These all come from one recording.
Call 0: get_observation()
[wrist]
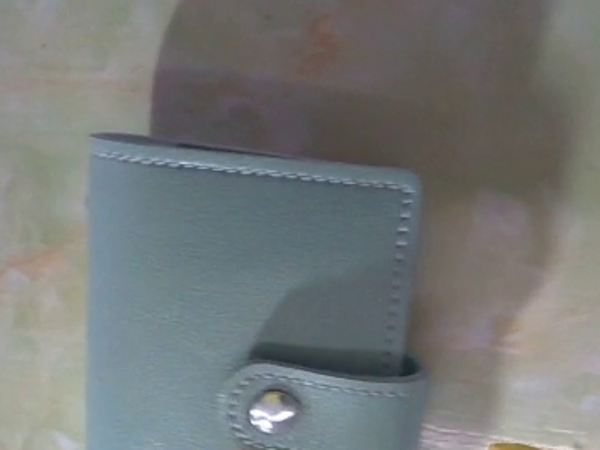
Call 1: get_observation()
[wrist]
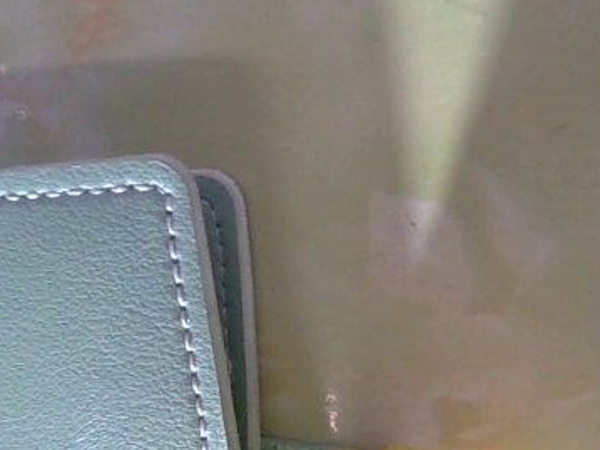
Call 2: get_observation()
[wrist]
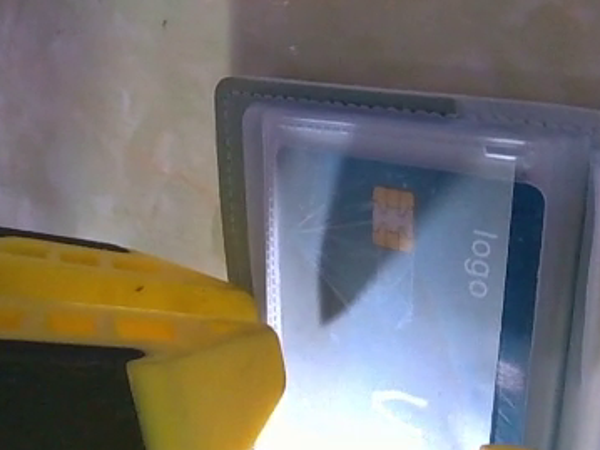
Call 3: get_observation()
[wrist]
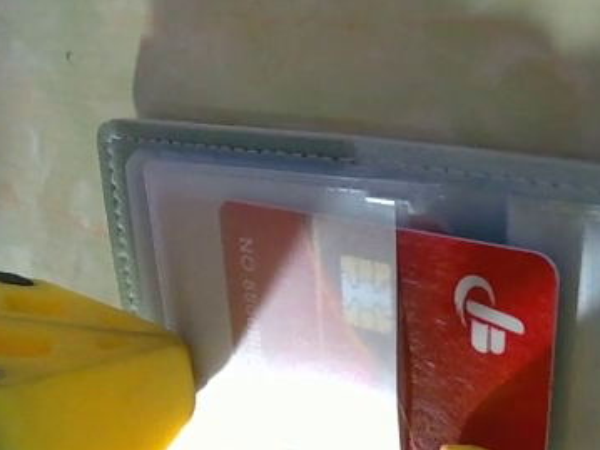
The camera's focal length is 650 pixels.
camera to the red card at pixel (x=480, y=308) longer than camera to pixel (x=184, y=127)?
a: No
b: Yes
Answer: a
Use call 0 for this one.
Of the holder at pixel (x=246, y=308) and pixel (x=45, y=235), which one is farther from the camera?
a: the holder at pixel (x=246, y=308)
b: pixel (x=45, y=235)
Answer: b
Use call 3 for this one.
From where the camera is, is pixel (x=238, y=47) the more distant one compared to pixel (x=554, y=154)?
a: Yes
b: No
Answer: a
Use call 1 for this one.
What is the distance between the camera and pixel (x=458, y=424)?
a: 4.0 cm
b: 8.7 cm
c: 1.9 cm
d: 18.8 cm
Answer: b
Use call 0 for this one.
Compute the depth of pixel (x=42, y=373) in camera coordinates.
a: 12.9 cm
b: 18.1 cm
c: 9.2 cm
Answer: b
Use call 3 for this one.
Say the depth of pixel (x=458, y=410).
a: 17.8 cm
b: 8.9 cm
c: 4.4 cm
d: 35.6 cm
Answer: b
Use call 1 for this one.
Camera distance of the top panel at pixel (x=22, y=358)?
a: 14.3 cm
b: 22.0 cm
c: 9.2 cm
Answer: c
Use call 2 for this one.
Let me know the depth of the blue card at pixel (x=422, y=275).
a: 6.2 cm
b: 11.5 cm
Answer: b
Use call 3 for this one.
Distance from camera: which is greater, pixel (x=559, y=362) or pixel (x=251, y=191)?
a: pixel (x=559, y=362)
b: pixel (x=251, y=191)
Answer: b
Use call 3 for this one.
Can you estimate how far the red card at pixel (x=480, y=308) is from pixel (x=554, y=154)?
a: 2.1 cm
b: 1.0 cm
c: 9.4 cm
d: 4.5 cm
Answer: a
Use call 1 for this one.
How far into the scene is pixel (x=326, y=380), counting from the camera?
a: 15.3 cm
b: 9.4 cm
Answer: b
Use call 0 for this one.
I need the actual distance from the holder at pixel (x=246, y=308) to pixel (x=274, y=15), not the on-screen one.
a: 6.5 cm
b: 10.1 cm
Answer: a
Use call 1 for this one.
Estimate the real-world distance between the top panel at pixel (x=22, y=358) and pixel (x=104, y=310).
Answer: 1.7 cm
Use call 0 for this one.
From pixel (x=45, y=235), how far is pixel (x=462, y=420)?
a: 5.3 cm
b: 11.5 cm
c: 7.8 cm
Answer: b
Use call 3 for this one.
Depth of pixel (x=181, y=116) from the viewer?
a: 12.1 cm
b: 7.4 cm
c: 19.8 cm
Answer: a
